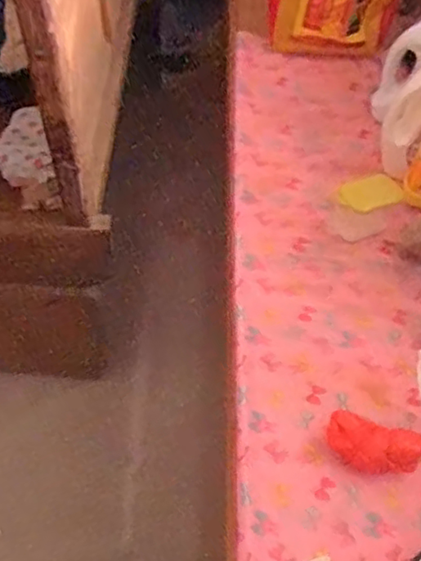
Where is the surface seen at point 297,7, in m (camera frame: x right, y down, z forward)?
(0.188, -0.570, 1.441)

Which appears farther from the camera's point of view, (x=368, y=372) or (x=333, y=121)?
(x=333, y=121)

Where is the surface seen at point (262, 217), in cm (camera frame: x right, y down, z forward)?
(9.7, -11.0, 118.2)

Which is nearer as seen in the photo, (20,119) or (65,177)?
(65,177)

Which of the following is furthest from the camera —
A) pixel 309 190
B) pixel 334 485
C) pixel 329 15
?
pixel 329 15

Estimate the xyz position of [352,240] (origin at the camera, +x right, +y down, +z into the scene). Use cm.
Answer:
(25.9, -6.4, 113.9)

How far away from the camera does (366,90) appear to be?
148.6 cm

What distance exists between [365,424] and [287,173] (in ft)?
1.99

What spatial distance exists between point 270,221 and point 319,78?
47.3cm

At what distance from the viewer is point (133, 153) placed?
1427 mm

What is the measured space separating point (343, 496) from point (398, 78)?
34.49 inches

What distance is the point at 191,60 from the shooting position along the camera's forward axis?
1897 mm

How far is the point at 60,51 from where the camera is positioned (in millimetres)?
911

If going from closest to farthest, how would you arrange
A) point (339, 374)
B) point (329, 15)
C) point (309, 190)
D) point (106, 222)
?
point (339, 374)
point (106, 222)
point (309, 190)
point (329, 15)

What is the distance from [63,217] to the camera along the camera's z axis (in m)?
1.10

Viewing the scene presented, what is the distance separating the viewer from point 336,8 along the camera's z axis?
1420mm

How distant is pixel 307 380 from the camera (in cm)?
95.1

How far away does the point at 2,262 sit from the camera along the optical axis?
1.14m

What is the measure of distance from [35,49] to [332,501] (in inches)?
28.70

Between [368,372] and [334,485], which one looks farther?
[368,372]

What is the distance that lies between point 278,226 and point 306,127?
0.30m

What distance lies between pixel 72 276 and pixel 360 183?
558mm

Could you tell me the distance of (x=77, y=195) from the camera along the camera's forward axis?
3.452ft
